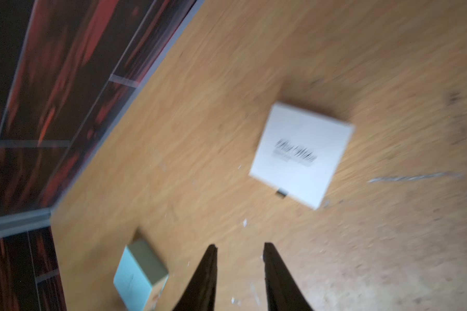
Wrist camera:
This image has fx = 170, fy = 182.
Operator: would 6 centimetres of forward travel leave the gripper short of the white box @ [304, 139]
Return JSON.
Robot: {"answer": true}
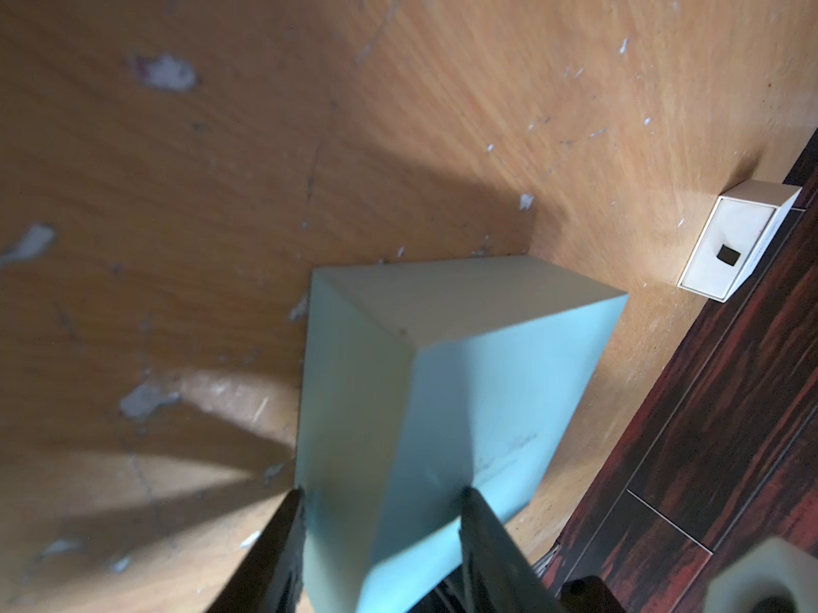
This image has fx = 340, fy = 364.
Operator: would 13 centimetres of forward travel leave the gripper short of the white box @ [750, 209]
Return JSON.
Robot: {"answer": true}
